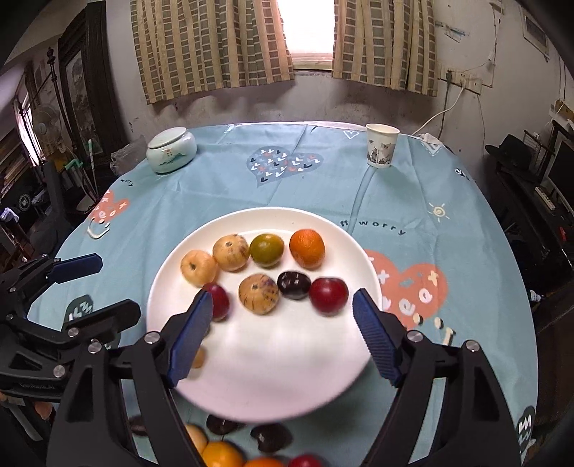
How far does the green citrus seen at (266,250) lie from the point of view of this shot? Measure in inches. 9.8 in
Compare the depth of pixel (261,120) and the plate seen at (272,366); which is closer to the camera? The plate seen at (272,366)
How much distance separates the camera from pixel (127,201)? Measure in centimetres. 41.2 cm
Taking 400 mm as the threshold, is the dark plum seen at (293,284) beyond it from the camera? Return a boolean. False
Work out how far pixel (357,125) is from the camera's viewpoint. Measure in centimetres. 55.2 cm
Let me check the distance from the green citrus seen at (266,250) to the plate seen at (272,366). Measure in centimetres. 12.6 cm
